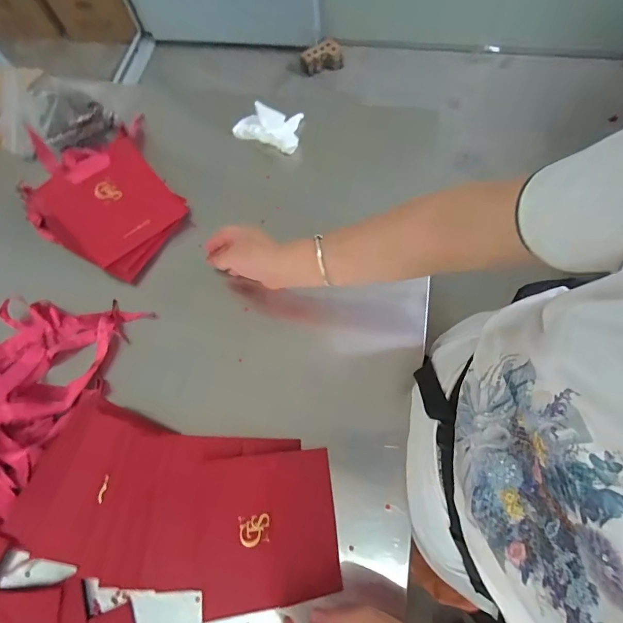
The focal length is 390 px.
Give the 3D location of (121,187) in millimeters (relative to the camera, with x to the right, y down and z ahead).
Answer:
(-269, -176, 558)

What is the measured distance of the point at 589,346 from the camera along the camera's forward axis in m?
0.219

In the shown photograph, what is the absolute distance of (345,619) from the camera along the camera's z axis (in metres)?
0.333

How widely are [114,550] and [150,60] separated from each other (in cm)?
218.3

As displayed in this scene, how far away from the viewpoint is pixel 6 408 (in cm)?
45.1

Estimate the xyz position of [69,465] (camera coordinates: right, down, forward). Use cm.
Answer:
(-26.3, 16.8, 42.8)

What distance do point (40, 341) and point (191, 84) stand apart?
1.875 m

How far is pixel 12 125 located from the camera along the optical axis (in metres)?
0.552

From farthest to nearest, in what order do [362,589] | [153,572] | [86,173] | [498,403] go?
[86,173] → [362,589] → [153,572] → [498,403]

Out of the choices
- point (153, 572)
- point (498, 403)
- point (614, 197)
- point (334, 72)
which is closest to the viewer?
point (614, 197)

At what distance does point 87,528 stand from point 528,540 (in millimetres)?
394

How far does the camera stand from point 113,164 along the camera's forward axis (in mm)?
558

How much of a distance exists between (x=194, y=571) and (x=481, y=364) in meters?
0.333

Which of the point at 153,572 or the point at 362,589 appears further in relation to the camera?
the point at 362,589

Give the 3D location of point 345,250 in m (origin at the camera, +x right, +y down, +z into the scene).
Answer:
(0.035, -0.064, 0.412)

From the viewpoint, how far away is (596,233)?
234mm

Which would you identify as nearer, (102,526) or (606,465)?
(606,465)

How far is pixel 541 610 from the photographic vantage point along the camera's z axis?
0.234m

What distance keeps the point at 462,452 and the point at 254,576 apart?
0.237 m

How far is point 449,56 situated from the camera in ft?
5.978

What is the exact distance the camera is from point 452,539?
0.353 meters

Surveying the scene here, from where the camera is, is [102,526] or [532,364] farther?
[102,526]

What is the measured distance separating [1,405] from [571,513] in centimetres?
55.3
